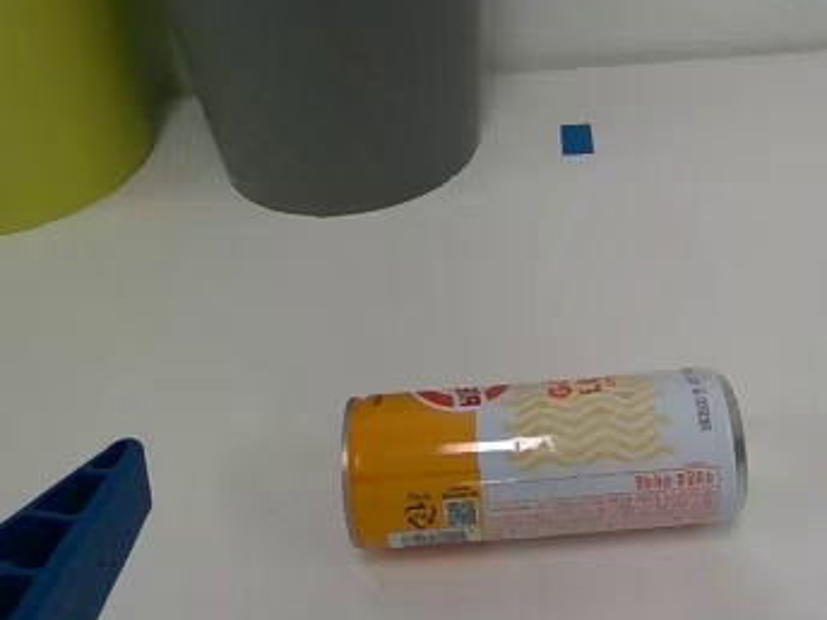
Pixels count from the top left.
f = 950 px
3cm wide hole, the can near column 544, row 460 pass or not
Nope
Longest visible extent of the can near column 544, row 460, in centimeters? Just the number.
13.1
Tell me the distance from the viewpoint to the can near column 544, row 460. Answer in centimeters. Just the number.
31.0
